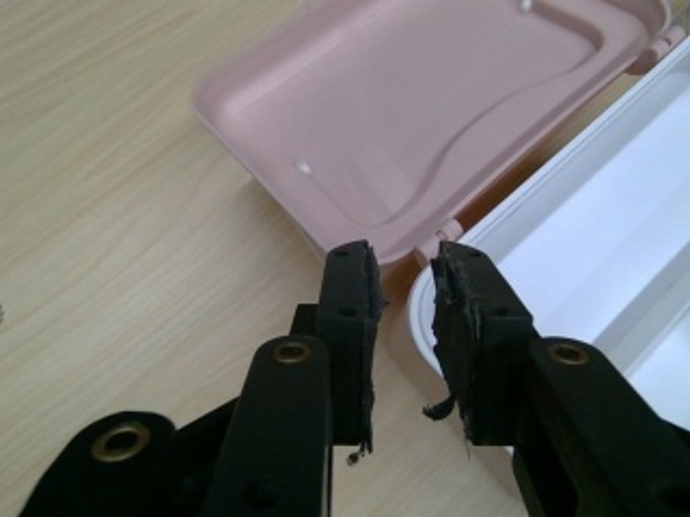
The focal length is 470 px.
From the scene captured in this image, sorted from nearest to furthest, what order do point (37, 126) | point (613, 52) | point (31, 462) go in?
point (613, 52)
point (31, 462)
point (37, 126)

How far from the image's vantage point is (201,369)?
0.970 ft

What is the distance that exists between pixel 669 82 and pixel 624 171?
0.05 m

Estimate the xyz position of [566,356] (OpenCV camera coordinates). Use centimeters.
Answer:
(3.4, 1.5, 7.0)

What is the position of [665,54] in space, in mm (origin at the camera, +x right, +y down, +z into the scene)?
(151, -96, 213)

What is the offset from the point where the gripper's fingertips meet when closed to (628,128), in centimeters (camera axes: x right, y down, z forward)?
(12.4, -7.1, 10.9)

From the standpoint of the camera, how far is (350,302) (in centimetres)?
8.6

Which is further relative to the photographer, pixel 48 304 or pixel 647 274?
pixel 48 304

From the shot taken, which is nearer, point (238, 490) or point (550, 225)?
point (238, 490)

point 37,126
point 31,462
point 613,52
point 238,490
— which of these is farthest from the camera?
point 37,126

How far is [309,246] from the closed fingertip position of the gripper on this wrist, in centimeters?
20.7

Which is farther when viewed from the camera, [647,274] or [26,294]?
[26,294]

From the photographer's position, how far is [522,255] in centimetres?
21.4

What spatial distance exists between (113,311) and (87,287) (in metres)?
0.02

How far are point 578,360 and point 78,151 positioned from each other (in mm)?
355

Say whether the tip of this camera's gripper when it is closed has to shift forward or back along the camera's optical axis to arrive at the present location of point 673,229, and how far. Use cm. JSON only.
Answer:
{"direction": "forward", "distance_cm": 10.2}

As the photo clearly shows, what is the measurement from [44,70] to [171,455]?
386 millimetres

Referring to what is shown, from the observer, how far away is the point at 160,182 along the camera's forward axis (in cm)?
32.7

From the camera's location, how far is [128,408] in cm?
29.0

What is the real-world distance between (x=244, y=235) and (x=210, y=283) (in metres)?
0.04

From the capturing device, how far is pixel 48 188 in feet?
1.07

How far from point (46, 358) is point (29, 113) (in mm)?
175

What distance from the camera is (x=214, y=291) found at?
30.8cm

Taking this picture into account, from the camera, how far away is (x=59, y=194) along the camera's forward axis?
0.32 meters

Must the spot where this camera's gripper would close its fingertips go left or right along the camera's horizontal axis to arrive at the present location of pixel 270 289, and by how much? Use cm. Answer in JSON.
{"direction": "left", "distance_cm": 6.3}

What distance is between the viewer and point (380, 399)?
11.51 inches

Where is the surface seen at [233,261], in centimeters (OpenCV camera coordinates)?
(-7.3, 0.2, 31.3)
